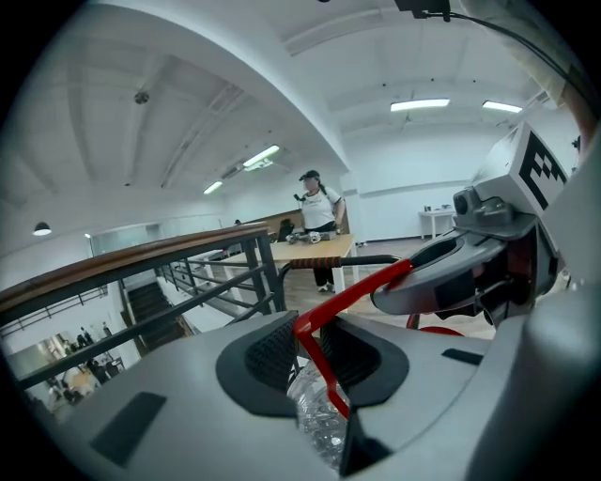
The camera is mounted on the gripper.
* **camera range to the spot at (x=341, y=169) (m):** 3.4
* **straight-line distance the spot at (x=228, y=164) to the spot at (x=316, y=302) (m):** 5.0
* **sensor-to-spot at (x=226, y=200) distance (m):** 6.2
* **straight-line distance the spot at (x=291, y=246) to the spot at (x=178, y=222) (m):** 5.5
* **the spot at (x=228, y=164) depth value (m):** 4.2
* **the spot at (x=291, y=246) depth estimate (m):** 1.4
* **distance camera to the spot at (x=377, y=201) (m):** 3.7
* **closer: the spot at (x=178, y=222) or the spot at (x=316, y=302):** spot at (x=316, y=302)
